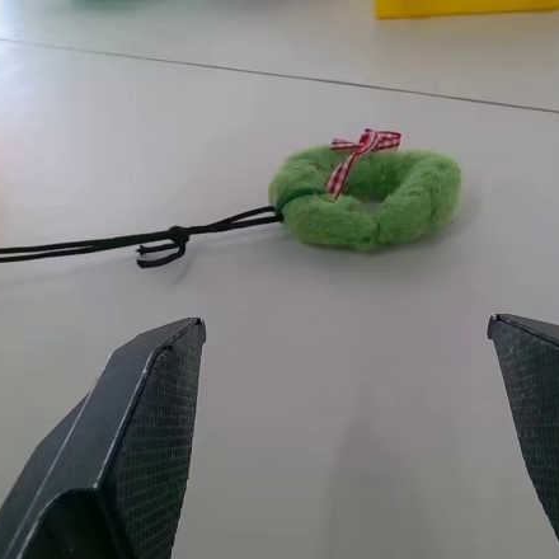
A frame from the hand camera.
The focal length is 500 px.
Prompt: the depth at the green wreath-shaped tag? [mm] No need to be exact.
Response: 199 millimeters

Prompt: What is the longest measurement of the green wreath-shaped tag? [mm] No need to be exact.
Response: 76 millimeters

